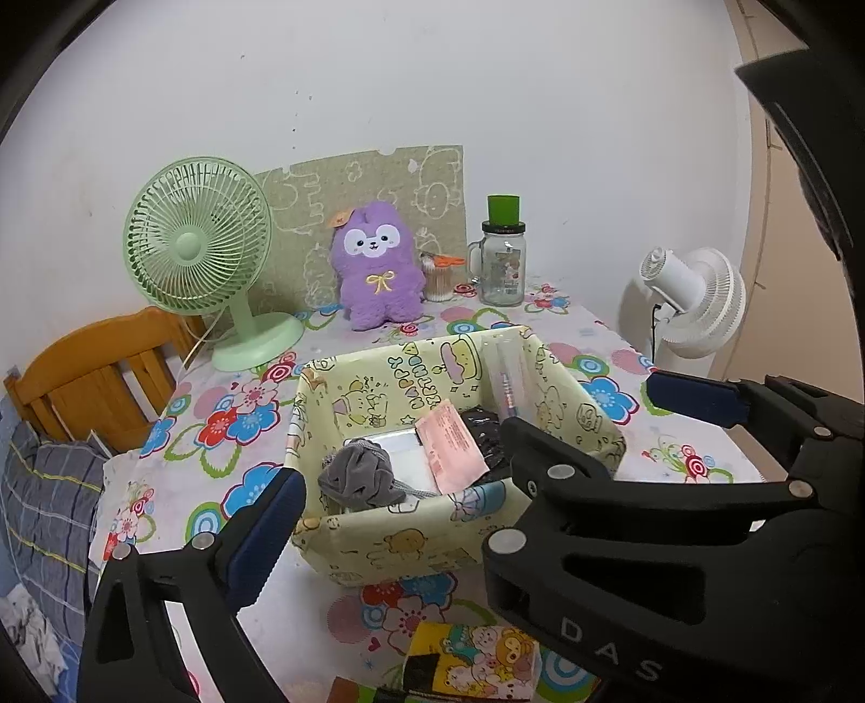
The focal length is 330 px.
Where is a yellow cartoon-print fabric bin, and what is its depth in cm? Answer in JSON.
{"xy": [373, 391], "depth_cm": 27.7}
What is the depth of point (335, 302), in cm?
61.8
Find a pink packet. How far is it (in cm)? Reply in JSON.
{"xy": [458, 464], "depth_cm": 23.6}
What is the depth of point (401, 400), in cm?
28.8
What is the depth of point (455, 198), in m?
0.561
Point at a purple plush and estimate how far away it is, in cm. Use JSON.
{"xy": [373, 247], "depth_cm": 48.7}
